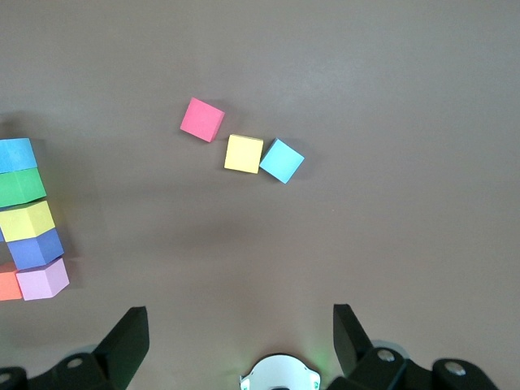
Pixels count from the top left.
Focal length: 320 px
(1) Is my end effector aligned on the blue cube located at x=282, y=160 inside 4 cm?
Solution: No.
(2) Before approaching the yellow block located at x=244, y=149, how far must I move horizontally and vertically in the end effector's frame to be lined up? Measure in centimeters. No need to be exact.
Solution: Left: 2 cm and up: 10 cm.
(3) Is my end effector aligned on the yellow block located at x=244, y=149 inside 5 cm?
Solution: No.
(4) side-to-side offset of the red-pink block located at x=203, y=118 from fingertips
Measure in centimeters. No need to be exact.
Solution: Left: 9 cm.
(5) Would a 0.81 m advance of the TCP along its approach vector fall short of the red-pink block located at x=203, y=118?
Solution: No.
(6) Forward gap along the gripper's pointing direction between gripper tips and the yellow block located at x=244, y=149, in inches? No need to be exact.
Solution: 16 in.
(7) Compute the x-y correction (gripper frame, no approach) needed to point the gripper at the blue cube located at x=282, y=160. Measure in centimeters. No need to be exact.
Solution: Right: 5 cm and up: 8 cm.
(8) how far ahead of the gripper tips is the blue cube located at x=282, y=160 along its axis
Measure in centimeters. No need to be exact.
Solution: 42 cm.
